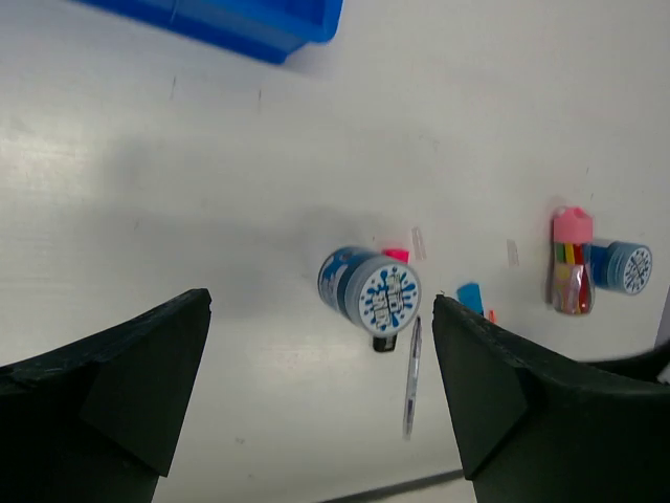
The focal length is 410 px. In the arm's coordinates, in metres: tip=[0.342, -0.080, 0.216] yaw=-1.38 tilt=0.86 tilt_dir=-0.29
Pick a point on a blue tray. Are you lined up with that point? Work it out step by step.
Blue tray: at (264, 30)
Where the gripper would land if it went straight down: (208, 242)
Gap right in the picture ≈ 0.027 m
Gap up in the picture ≈ 0.142 m
Picture right, in the arm's axes = (cos(yaw), sin(yaw)) = (cos(-1.38), sin(-1.38)) = (0.190, -0.982)
Picture up, in the arm's axes = (-sin(yaw), cos(yaw)) = (0.982, 0.190)
Move = gap right * picture right + gap up * picture up = 0.027 * (0.190, -0.982) + 0.142 * (0.982, 0.190) = (0.145, 0.000) m
New position = tip + move = (0.342, -0.080) + (0.145, 0.000) = (0.487, -0.080) m
Distance to move = sqrt(0.145^2 + 0.000^2) = 0.145 m
Lined up (within 0.02 m)? 0.145 >= 0.02, so no
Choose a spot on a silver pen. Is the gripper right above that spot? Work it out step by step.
Silver pen: at (415, 348)
Where the gripper would land if it went straight down: (208, 242)
Gap right in the picture ≈ 0.214 m
Gap up in the picture ≈ -0.126 m
Picture right, in the arm's axes = (cos(yaw), sin(yaw)) = (cos(-1.38), sin(-1.38)) = (0.190, -0.982)
Picture up, in the arm's axes = (-sin(yaw), cos(yaw)) = (0.982, 0.190)
Move = gap right * picture right + gap up * picture up = 0.214 * (0.190, -0.982) + (-0.126) * (0.982, 0.190) = (-0.083, -0.234) m
New position = tip + move = (0.342, -0.080) + (-0.083, -0.234) = (0.259, -0.314) m
Distance to move = sqrt((-0.083)^2 + (-0.234)^2) = 0.248 m
Lined up (within 0.02 m)? 0.248 >= 0.02, so no
